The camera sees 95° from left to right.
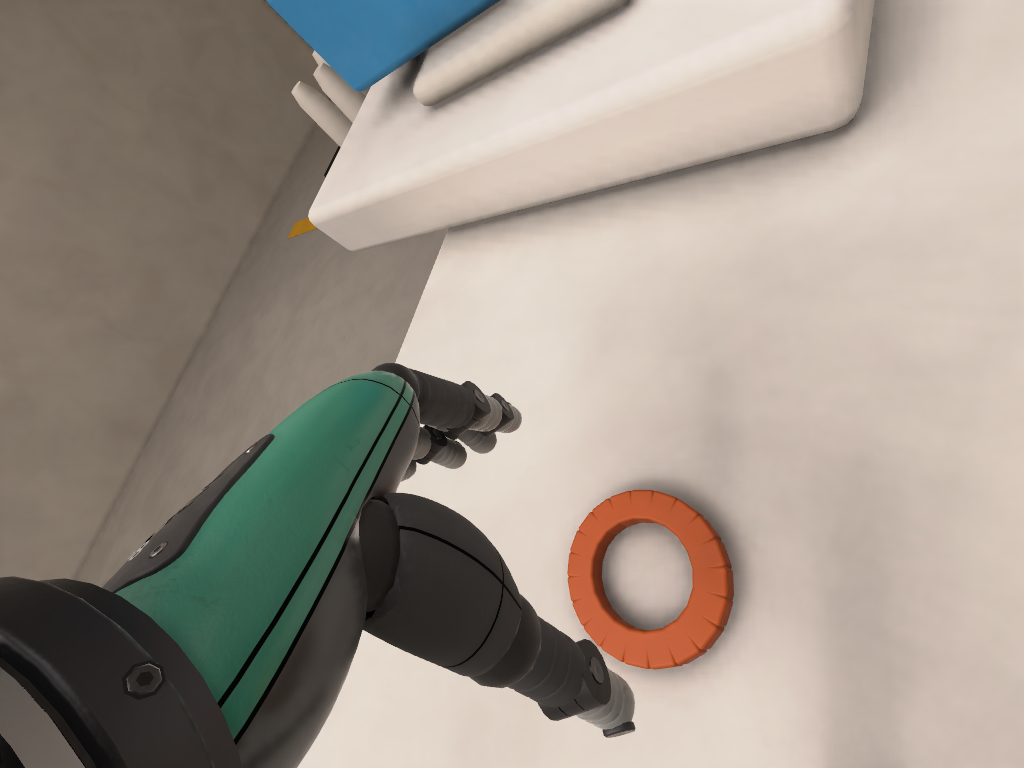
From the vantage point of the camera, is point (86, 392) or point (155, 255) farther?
point (155, 255)

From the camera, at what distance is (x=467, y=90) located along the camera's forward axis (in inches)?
18.47

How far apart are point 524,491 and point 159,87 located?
188.41 inches

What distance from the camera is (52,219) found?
315.9cm

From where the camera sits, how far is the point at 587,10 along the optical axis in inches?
14.14

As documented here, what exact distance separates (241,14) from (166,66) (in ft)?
2.798

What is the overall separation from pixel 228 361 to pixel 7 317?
1.340 m

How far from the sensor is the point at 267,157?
4.151m

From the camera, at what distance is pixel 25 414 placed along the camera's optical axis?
3.110 m

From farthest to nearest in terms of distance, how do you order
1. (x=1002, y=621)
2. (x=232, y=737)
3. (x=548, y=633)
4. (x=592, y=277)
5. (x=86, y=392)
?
(x=86, y=392), (x=592, y=277), (x=1002, y=621), (x=548, y=633), (x=232, y=737)

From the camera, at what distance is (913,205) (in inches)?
10.16

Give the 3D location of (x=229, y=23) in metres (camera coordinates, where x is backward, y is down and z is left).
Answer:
(-3.880, -2.978, 2.334)

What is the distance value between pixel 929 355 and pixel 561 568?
0.226 metres

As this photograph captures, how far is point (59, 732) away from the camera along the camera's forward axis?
4.6 centimetres

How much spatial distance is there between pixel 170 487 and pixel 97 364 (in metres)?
1.216

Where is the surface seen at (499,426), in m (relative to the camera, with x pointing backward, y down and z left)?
(-0.205, 0.019, 0.005)

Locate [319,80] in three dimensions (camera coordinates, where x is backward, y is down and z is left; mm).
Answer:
(-1707, -1103, 700)

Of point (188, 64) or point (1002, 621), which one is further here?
point (188, 64)

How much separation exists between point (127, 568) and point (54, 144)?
4596mm

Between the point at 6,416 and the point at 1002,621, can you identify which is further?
the point at 6,416

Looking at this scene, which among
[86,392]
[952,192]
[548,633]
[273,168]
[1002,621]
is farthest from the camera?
[273,168]

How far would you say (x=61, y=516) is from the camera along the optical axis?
326.6 centimetres

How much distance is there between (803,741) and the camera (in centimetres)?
20.0
